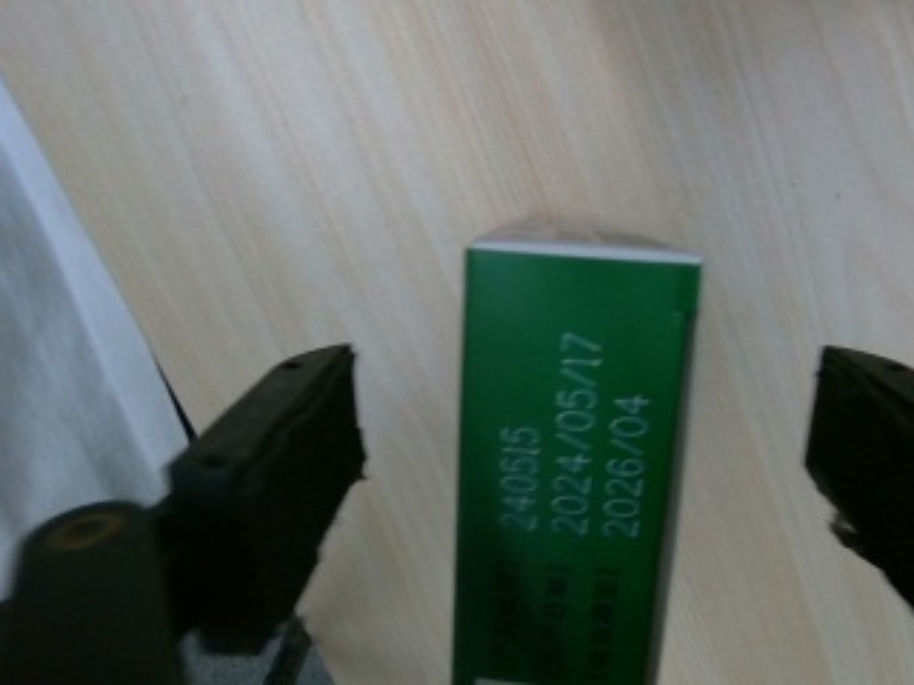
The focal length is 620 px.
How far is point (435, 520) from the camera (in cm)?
23.2
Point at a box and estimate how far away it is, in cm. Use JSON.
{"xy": [578, 292], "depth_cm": 8.9}
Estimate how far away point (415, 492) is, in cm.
22.9
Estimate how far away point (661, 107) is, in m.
0.201
